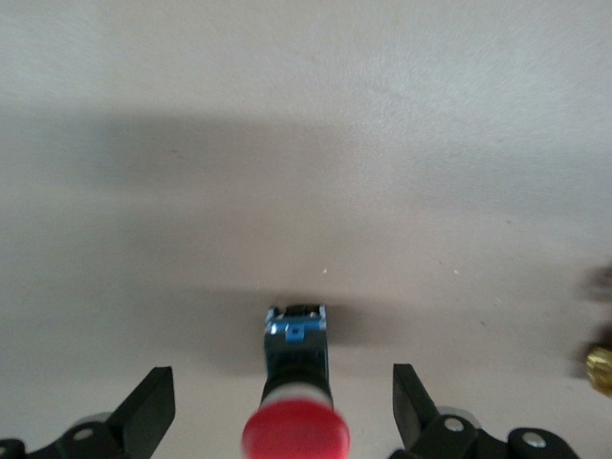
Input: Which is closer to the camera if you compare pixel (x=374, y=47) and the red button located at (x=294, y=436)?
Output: The red button located at (x=294, y=436)
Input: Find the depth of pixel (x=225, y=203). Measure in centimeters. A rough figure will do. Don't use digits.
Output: Eighteen centimetres
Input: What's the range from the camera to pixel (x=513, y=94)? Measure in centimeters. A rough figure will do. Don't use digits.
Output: Sixteen centimetres
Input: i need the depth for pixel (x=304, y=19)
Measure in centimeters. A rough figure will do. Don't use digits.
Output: Fifteen centimetres
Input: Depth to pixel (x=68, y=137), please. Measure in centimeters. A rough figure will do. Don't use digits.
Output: Seventeen centimetres
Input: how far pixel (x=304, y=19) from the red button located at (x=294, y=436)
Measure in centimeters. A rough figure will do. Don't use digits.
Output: Sixteen centimetres
